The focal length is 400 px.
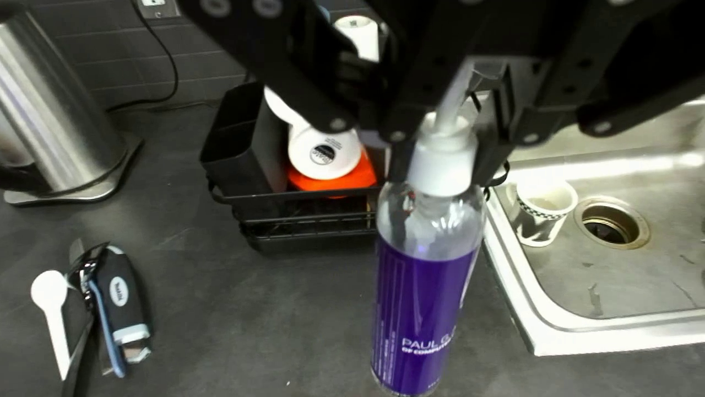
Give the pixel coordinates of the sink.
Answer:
(578,338)

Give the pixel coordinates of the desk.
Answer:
(248, 331)

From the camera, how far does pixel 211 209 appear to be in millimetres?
511

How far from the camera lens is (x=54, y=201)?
0.546 metres

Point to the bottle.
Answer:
[422,309]
